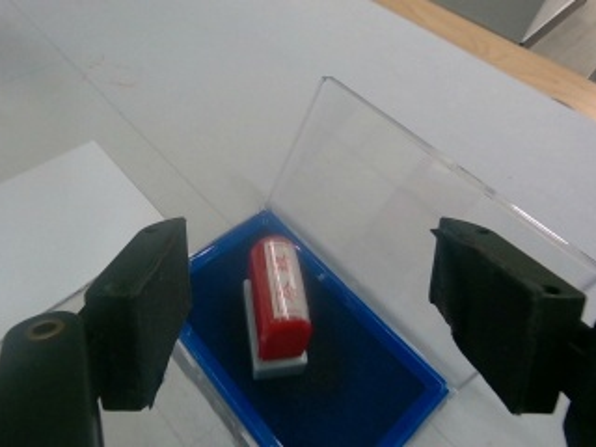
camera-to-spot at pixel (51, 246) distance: 22.4 centimetres
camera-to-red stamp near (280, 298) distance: 15.1 centimetres
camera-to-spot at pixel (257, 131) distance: 30.0 centimetres
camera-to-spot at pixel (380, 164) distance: 20.4 centimetres
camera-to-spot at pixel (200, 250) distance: 21.5 centimetres
